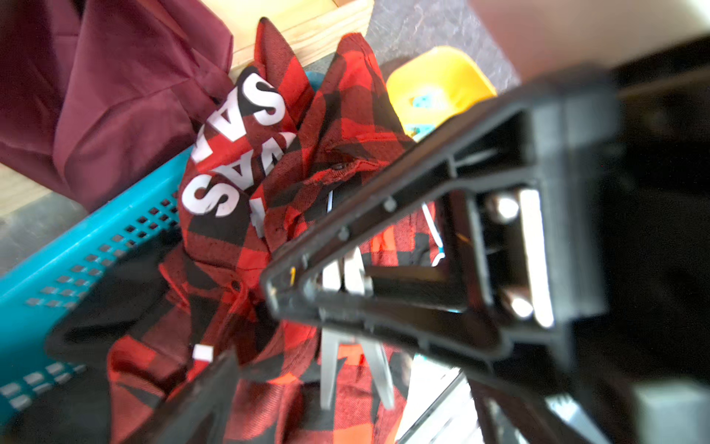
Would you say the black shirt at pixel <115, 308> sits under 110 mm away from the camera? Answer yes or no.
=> No
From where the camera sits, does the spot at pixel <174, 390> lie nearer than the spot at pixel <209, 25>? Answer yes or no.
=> Yes
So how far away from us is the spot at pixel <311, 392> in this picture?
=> 180 mm.
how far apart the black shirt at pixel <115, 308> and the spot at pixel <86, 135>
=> Around 111 mm, point to point.
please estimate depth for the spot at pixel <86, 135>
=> Around 165 mm.
